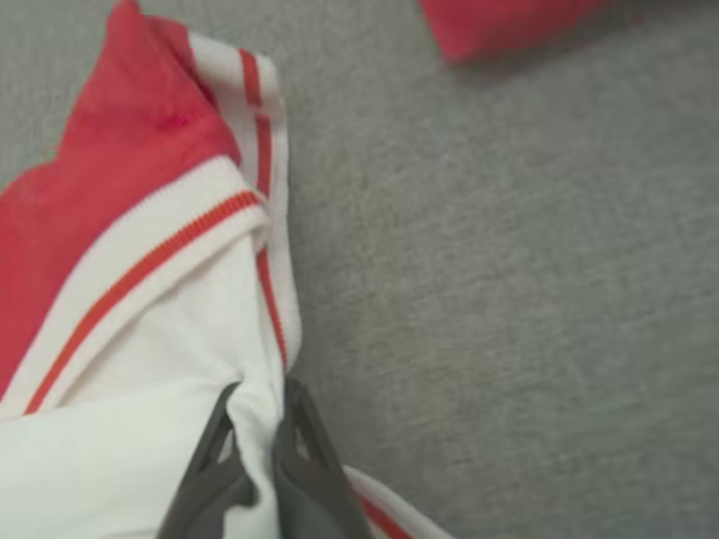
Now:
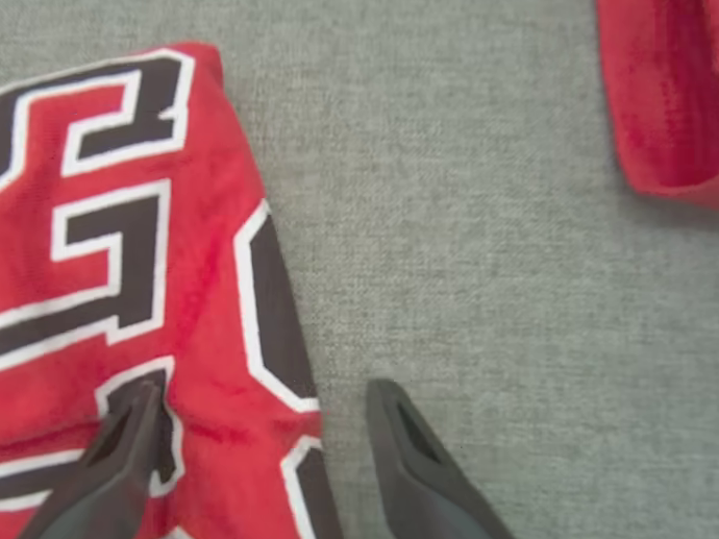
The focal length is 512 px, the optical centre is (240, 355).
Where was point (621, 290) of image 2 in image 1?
[481, 150]
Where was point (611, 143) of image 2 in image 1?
[434, 33]
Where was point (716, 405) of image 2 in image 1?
[607, 212]
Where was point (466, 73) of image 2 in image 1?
[299, 39]
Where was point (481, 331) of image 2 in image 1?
[369, 235]
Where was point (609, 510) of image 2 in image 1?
[531, 344]
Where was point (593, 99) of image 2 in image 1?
[409, 6]
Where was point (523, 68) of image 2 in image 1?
[344, 11]
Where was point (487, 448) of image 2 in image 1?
[402, 330]
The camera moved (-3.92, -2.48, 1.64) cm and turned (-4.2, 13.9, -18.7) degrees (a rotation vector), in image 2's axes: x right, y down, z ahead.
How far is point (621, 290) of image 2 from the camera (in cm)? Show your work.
Same point in image 1: (481, 150)
Lens distortion: too large to triangulate
Depth ~ 10.1 cm
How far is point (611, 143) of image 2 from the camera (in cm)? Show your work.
Same point in image 1: (434, 33)
Lens distortion: too large to triangulate
Depth ~ 10.6 cm
